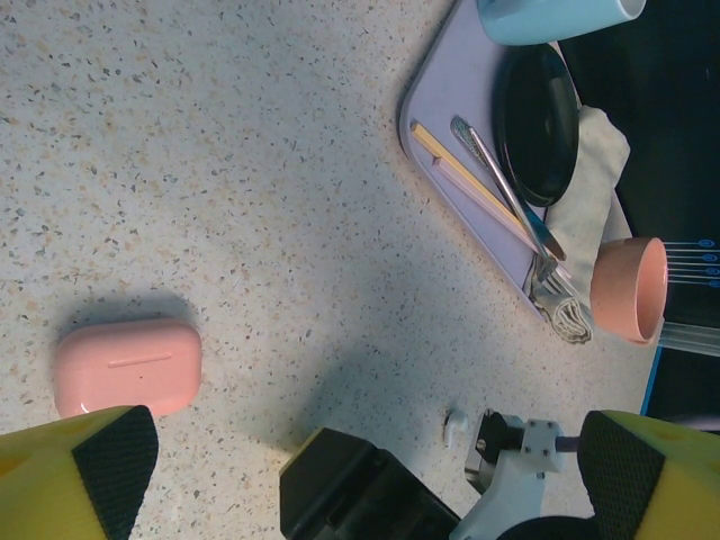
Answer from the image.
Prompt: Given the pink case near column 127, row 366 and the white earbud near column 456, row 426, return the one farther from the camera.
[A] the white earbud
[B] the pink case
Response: [A]

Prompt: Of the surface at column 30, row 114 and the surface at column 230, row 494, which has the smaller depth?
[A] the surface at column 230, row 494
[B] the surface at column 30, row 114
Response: [B]

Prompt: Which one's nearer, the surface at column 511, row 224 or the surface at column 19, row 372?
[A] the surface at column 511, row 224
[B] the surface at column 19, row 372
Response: [B]

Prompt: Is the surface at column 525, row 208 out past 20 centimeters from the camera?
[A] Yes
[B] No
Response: [A]

